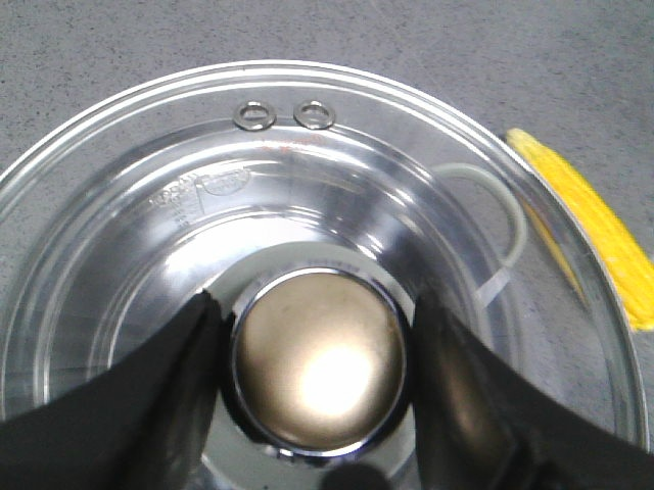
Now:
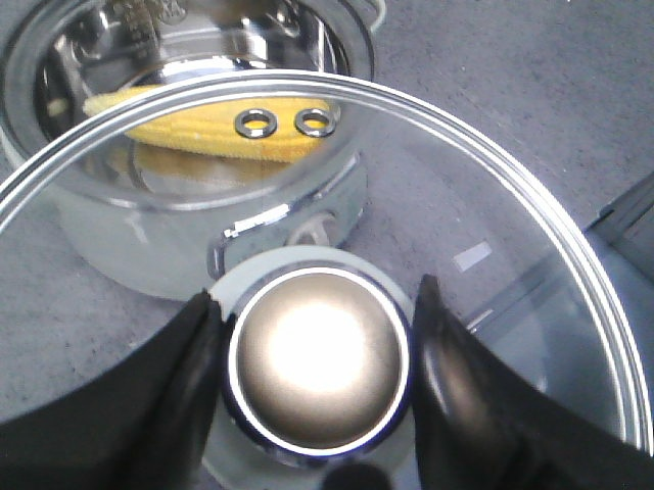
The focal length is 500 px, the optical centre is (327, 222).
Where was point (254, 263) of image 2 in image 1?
moved
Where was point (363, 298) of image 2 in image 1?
moved
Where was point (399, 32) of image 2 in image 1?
hidden
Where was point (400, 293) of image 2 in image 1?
moved
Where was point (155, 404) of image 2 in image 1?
on the gripper
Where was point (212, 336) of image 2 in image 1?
on the gripper
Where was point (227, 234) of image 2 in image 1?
out of view
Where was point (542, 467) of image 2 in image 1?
on the gripper
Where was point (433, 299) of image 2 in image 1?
on the gripper
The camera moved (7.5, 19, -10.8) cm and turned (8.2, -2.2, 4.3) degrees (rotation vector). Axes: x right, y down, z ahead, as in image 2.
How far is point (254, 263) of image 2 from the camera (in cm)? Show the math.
In image 1: it moved, so can't triangulate
Estimated depth ≈ 12.6 cm
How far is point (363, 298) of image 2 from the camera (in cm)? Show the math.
In image 1: it moved, so can't triangulate
Estimated depth ≈ 11.3 cm
